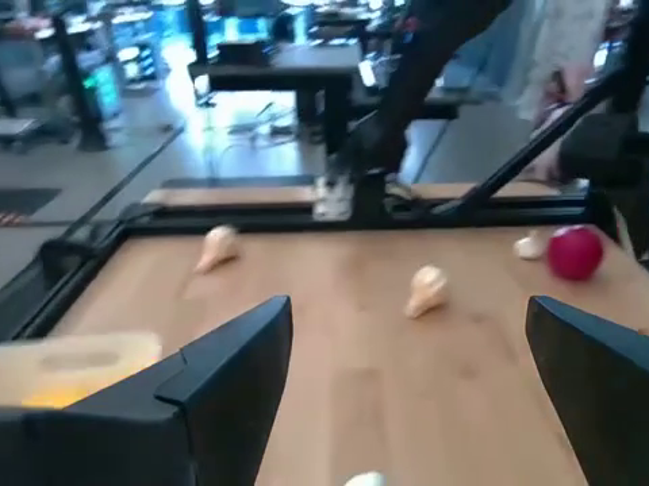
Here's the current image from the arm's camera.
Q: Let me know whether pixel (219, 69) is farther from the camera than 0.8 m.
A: yes
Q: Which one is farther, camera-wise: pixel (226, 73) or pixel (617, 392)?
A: Pixel (226, 73) lies farther out.
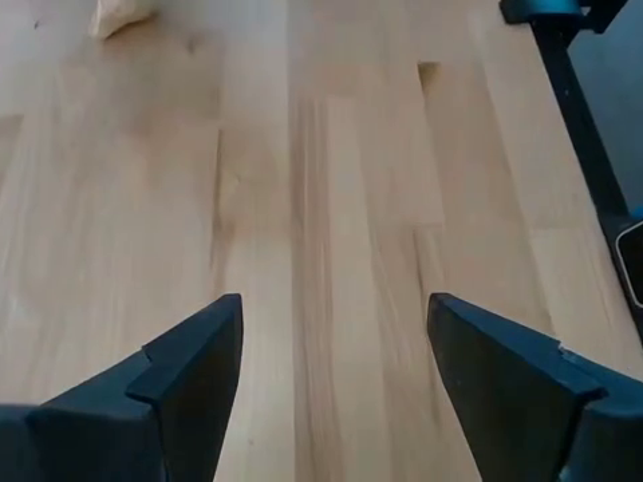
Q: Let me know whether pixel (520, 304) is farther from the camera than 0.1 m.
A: yes
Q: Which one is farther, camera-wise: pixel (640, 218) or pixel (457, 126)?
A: Pixel (457, 126) lies farther out.
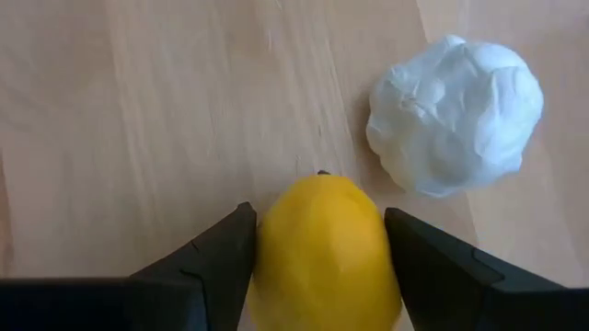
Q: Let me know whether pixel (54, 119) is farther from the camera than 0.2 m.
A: no
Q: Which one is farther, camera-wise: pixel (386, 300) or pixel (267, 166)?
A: Pixel (267, 166) lies farther out.
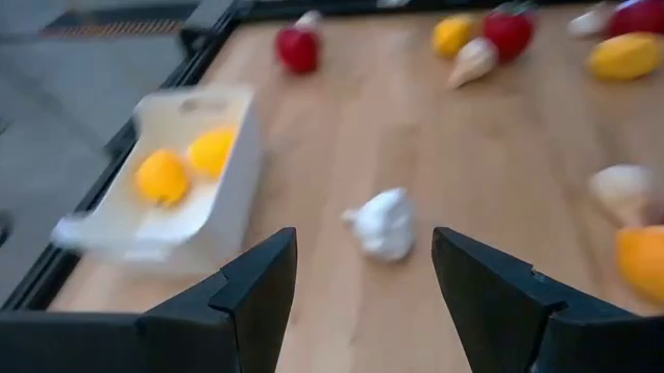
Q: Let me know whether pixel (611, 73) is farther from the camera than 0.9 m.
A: no
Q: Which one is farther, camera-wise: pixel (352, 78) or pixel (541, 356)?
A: Pixel (352, 78) lies farther out.
